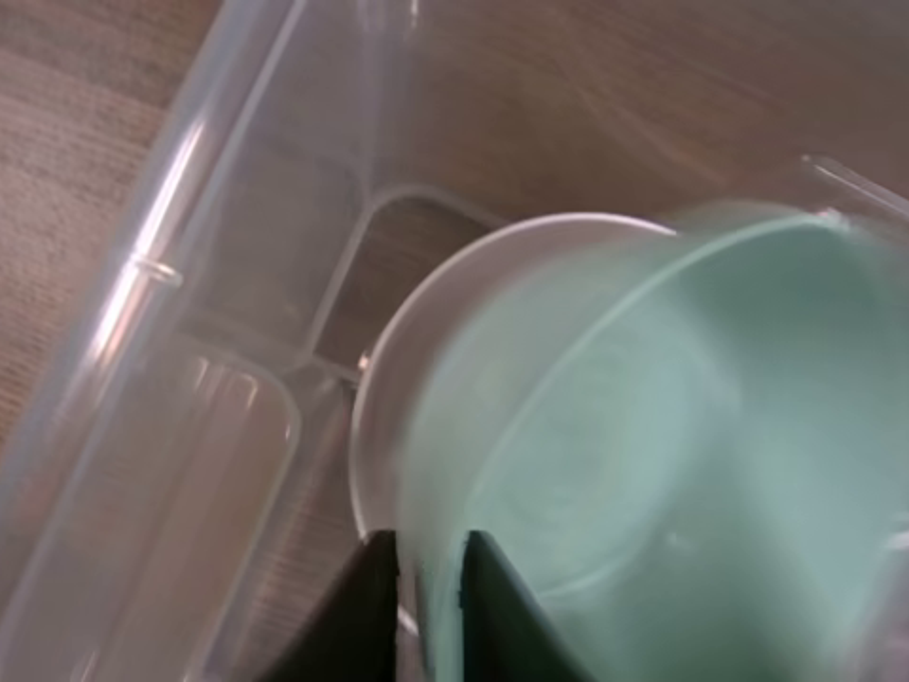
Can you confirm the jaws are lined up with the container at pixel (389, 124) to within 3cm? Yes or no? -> no
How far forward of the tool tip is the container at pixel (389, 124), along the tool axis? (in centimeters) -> 15.5cm
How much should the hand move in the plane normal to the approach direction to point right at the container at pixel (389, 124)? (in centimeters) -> left: 1.6cm, then up: 4.6cm
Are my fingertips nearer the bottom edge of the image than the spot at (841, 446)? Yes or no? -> yes
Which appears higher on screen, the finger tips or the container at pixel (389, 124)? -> the container at pixel (389, 124)
